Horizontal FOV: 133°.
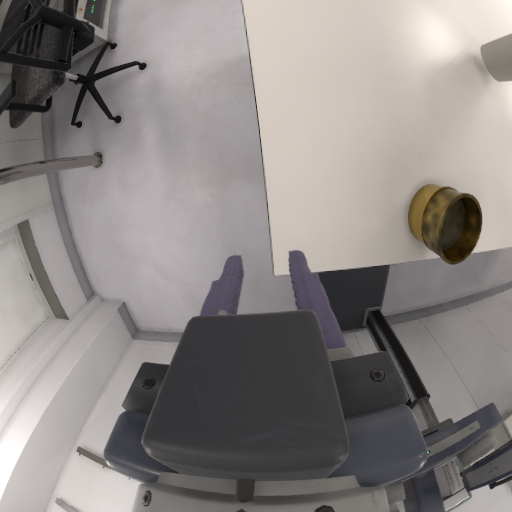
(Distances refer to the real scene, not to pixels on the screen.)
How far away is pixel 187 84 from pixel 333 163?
1.165 metres

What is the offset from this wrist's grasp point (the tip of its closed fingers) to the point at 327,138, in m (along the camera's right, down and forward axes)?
(0.087, -0.161, 0.085)

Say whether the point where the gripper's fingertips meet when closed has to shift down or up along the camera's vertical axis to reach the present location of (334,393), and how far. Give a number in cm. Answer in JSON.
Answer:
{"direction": "down", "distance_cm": 1.7}

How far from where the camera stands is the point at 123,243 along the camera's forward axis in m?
1.336

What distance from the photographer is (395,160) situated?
25.6 cm

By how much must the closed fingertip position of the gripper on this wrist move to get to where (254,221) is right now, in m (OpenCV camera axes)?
(-0.016, -0.202, 1.079)

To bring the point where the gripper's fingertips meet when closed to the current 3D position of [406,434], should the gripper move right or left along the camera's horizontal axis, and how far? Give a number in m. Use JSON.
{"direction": "right", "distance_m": 0.027}

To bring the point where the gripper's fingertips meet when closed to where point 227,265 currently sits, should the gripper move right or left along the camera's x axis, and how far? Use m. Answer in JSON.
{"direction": "left", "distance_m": 0.027}

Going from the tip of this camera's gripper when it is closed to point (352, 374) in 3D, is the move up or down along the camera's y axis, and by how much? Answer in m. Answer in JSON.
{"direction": "down", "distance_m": 0.028}

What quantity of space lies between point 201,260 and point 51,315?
4.507ft

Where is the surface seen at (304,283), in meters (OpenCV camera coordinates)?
(0.026, 0.015, 0.118)

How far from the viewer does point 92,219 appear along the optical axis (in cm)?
126.9

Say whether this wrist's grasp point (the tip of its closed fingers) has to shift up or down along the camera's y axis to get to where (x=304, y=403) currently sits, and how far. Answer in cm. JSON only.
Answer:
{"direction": "down", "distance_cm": 1.7}

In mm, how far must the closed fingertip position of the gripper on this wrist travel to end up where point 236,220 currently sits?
1107

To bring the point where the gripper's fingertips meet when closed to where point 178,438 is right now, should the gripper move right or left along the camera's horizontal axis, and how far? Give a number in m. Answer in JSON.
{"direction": "left", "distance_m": 0.019}

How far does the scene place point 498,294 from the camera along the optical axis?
50.05 inches

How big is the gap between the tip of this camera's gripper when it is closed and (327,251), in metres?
0.181

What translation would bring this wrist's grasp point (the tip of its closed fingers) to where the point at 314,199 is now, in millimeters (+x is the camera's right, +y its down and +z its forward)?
(73, -83, 120)

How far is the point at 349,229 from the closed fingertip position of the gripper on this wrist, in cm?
19.3

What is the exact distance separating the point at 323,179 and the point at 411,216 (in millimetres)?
155
